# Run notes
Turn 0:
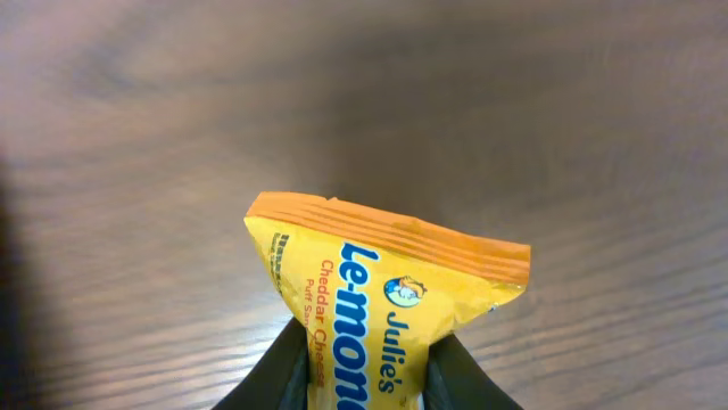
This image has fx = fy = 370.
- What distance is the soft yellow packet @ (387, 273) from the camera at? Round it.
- around 3 inches
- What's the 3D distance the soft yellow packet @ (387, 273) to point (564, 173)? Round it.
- around 5 inches
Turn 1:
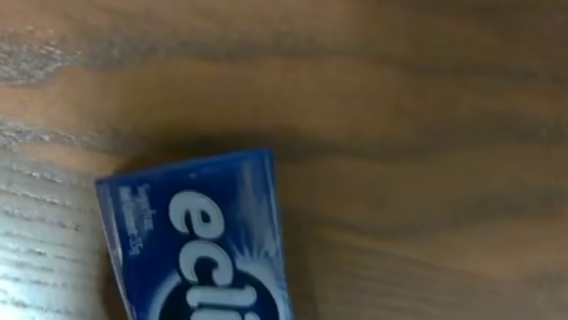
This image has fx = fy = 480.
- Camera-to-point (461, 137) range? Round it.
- around 5 inches
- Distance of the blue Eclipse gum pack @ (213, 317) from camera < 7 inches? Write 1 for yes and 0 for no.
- 1
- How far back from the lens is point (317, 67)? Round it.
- around 5 inches
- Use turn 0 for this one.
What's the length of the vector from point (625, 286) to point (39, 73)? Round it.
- around 11 inches
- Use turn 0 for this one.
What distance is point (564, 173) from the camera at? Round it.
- around 6 inches
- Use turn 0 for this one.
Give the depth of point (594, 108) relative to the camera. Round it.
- around 6 inches
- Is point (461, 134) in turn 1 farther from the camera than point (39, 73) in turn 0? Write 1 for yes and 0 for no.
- 0
